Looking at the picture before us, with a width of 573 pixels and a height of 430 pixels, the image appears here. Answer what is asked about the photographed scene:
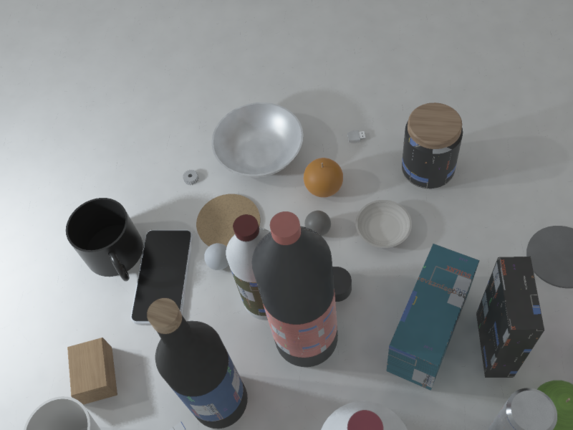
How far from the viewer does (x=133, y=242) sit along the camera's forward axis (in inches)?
38.51

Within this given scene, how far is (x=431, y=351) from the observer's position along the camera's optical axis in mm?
789

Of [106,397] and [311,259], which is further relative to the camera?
[106,397]

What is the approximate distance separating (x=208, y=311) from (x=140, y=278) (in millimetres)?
118

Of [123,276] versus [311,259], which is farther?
[123,276]

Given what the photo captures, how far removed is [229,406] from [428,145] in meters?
0.447

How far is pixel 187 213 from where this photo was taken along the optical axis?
1.043 meters

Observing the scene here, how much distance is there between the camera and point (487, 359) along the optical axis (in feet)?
2.777

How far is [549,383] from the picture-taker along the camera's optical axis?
0.808 meters

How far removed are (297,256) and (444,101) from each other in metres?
0.557

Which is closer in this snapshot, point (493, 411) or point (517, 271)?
point (517, 271)

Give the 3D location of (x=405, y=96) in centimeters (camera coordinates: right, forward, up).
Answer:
(20.2, 112.5, 20.2)

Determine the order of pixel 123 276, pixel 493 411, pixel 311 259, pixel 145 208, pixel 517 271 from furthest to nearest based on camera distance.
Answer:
pixel 145 208, pixel 123 276, pixel 493 411, pixel 517 271, pixel 311 259

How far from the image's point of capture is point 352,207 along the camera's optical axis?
1.021 meters

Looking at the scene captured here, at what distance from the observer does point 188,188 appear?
1.068 m

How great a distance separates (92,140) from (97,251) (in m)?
0.286

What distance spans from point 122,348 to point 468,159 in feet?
1.972

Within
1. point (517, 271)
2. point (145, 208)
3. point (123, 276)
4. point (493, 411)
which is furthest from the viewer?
point (145, 208)

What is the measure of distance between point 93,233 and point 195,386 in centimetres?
41.0

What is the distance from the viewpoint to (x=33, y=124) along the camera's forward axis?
117.2 cm

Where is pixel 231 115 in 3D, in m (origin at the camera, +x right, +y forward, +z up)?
(-0.091, 1.090, 0.165)

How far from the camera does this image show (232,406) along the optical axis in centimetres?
82.0

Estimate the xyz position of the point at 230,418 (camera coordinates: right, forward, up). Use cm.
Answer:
(-7.1, 84.6, -26.2)
